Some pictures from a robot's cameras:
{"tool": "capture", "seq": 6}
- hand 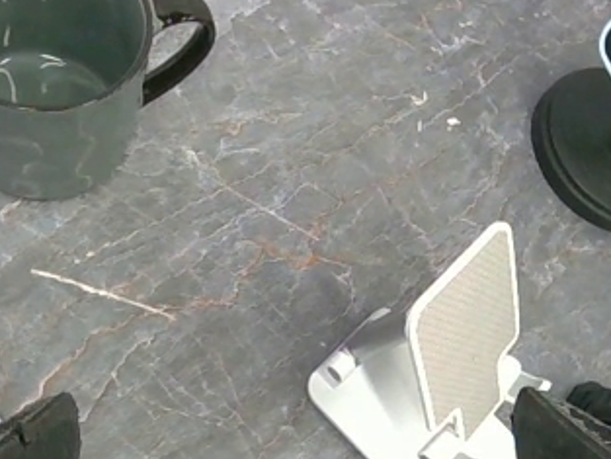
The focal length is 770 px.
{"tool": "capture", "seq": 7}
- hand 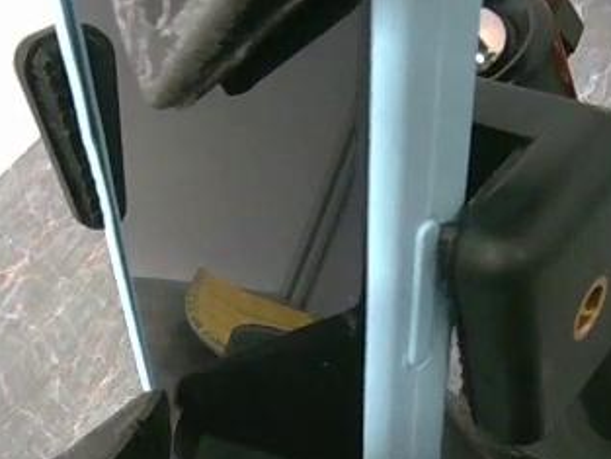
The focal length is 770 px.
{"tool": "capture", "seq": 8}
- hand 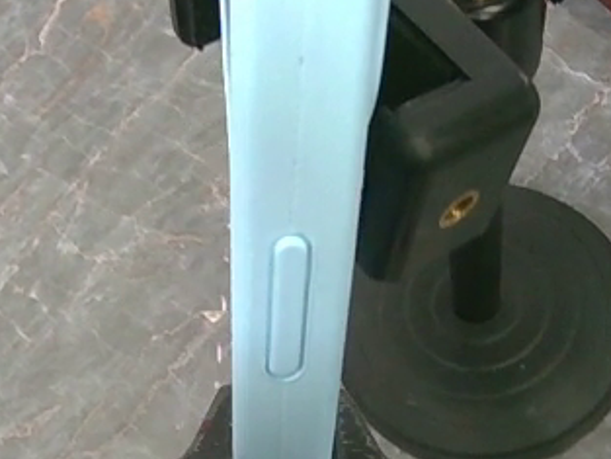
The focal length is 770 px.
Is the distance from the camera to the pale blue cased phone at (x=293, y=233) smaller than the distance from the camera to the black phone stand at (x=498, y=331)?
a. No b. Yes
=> b
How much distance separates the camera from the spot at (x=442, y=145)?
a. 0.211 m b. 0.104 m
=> b
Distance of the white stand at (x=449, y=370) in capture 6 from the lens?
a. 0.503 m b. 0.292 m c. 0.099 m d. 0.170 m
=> b
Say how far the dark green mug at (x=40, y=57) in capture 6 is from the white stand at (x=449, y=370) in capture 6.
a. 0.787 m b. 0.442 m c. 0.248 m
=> c
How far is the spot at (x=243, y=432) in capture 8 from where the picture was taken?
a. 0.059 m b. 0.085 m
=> b
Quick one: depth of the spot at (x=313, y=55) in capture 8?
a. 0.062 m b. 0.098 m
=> a
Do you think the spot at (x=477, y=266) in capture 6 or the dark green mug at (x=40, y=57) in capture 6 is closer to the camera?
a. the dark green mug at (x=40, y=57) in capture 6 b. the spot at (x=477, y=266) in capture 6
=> b
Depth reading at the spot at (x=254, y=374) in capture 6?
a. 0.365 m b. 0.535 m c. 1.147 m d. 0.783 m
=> a
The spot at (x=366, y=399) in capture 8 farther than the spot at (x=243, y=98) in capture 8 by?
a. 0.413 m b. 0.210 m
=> b
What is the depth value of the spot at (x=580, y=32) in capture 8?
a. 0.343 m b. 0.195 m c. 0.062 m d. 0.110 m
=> a
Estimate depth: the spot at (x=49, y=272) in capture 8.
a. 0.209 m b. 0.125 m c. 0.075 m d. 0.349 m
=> d
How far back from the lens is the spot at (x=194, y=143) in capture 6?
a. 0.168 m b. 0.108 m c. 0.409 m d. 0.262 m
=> c
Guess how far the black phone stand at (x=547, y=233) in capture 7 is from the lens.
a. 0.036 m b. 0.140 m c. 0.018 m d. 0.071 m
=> d
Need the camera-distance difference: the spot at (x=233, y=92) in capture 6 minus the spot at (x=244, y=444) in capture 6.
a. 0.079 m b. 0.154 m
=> a
